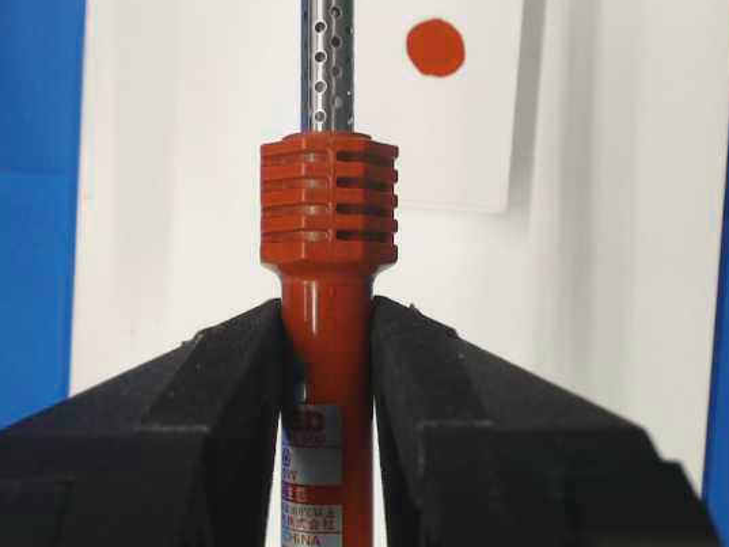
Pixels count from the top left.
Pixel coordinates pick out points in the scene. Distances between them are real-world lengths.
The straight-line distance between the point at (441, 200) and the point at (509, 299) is 0.041 meters.
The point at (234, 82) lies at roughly 0.286 meters from the camera.
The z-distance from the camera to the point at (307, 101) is 0.156 meters.
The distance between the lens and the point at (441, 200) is 0.292 meters.
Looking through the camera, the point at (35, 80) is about 0.281 meters away.
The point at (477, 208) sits 0.294 meters from the camera.
